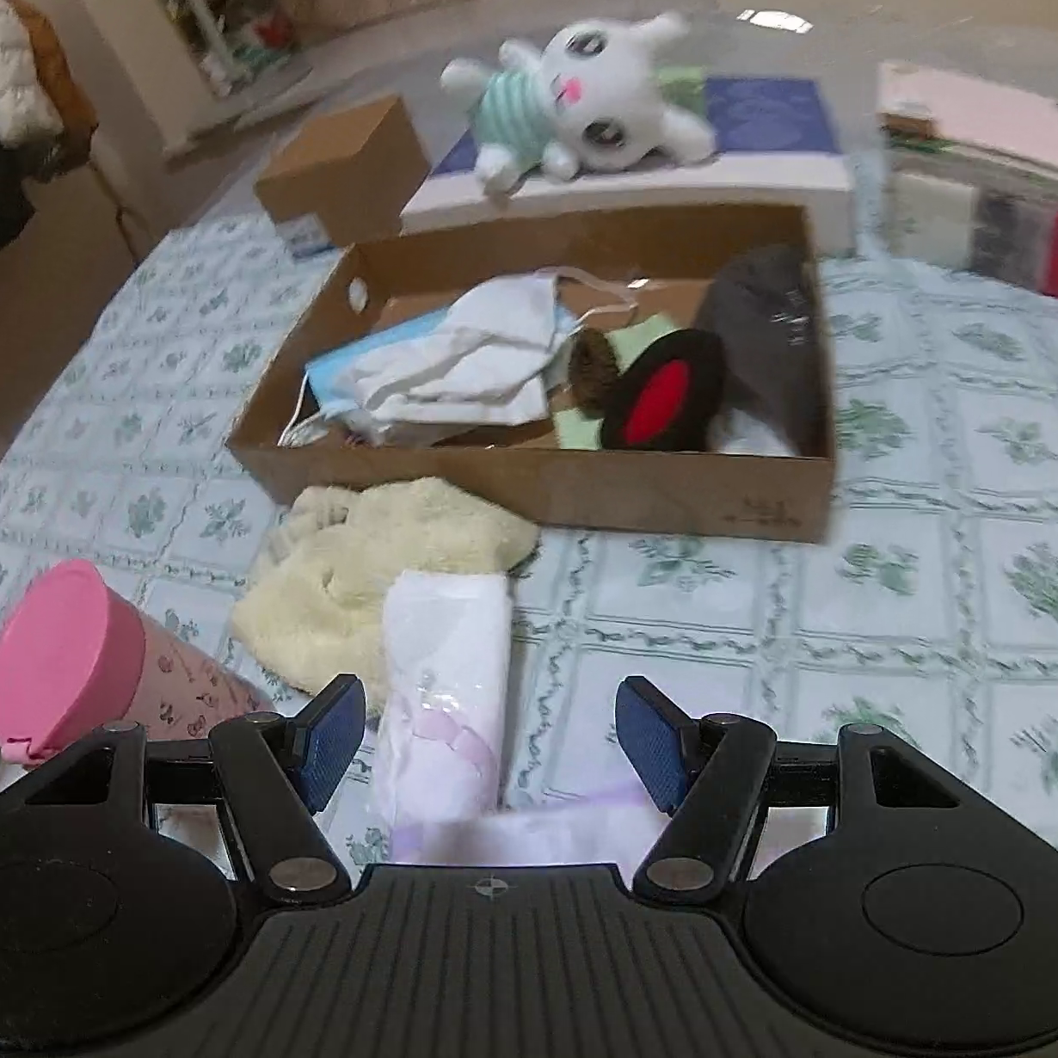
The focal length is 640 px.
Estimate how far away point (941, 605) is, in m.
0.245
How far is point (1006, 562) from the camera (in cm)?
24.0
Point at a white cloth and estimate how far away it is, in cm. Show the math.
Location: (446, 629)
Endpoints: (388, 698), (505, 706)
Size in the image = √((505 − 388)² + (706 − 698)²) = 117 px
Physical size ≈ 5.0 cm
Distance = focal length × physical size ÷ size in the image = 640 × 5.0 ÷ 117 = 27.4 cm
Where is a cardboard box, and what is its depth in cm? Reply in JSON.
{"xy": [336, 186], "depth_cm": 52.9}
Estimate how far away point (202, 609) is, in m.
0.384
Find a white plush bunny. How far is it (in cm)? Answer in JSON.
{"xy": [585, 101], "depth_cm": 37.2}
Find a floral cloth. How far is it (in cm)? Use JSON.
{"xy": [991, 593], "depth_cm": 23.7}
